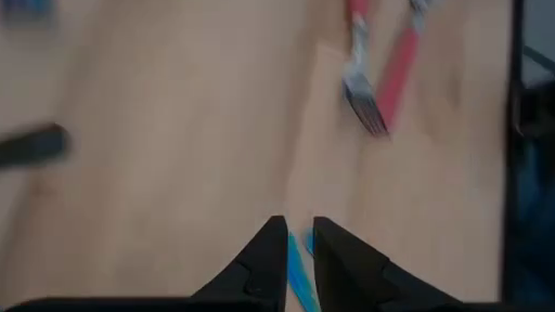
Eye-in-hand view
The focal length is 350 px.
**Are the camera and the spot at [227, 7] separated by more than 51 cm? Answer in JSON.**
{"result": false}

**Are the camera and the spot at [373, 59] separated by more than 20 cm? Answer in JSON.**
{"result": true}

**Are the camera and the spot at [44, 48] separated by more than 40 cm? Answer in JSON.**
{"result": false}

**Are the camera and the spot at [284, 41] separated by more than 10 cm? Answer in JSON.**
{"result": true}

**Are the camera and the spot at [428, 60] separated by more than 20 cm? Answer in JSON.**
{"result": true}

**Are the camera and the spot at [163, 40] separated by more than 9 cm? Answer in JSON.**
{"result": true}

